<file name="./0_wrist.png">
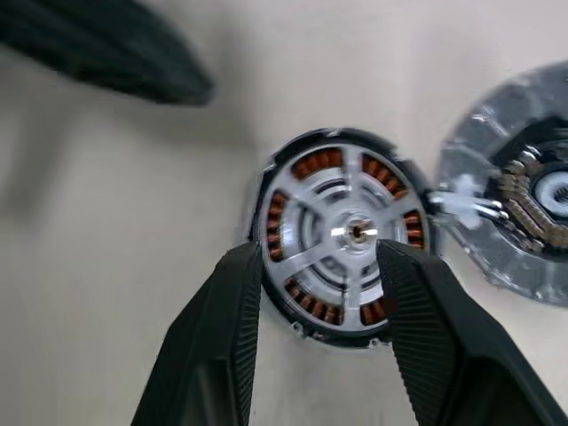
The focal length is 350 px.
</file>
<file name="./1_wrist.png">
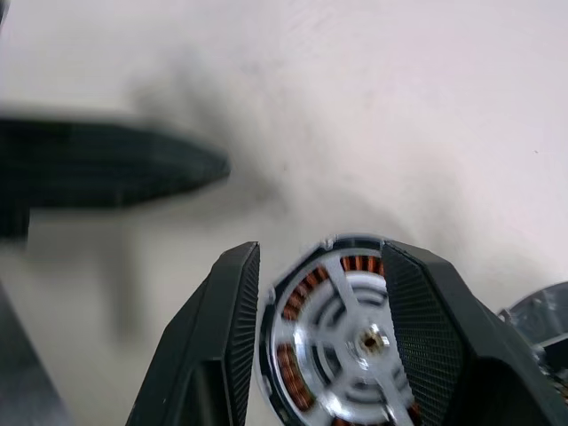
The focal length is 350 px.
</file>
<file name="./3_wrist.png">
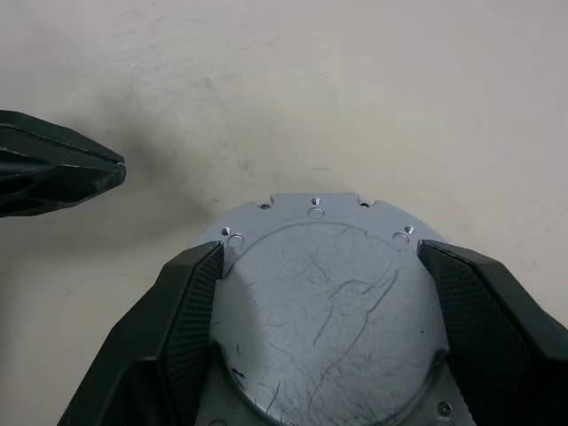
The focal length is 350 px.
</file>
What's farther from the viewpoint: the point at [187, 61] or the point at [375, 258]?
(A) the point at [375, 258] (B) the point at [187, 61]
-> B
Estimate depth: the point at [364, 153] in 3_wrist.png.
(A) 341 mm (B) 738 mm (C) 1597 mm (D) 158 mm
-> D
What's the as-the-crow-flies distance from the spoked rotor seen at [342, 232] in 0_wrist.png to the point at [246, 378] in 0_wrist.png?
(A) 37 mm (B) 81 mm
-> B
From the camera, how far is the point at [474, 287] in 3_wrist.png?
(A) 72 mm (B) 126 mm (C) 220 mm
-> A
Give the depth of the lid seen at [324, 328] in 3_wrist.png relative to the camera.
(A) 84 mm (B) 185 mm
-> A
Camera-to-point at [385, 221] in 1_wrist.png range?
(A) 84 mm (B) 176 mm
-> B
